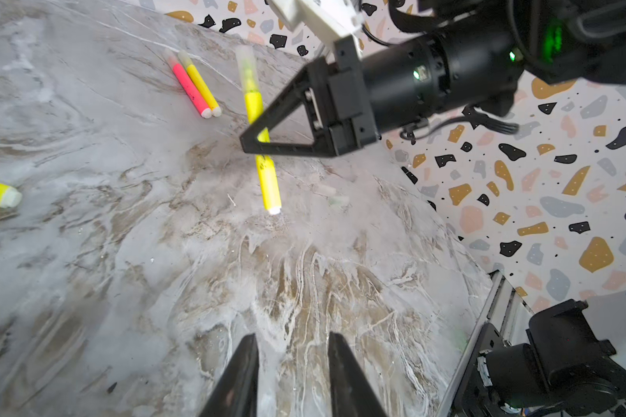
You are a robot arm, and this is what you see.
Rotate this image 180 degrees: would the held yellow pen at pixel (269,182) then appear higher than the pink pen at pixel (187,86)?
yes

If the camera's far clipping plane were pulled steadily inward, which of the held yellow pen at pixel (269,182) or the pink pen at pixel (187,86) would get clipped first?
the pink pen

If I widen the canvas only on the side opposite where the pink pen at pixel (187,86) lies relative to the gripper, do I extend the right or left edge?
right

